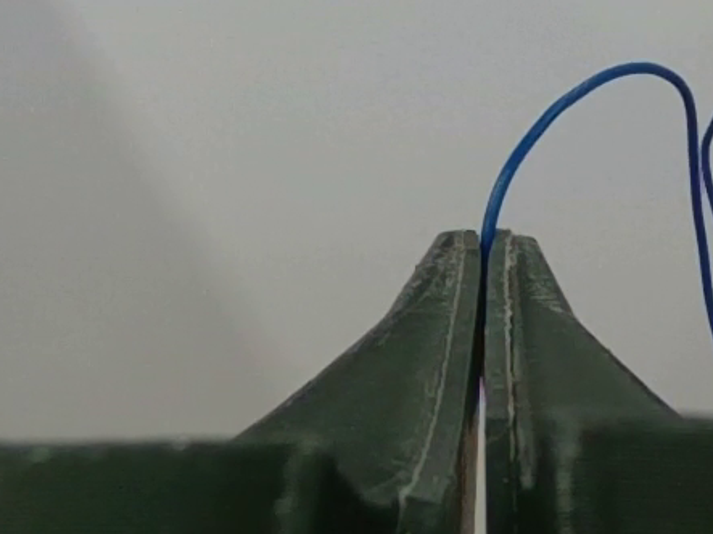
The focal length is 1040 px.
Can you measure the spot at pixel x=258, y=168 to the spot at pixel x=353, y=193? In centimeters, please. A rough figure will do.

About 6 centimeters, straight-line.

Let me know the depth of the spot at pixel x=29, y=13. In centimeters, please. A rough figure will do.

The spot at pixel x=29, y=13 sits about 58 centimeters away.

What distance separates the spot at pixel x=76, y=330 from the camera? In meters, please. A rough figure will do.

0.67 meters, roughly.

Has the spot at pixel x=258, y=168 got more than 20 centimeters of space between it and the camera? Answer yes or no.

yes

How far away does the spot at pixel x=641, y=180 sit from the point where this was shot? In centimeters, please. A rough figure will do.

Around 41 centimeters.

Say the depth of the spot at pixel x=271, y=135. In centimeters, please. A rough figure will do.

About 51 centimeters from the camera.

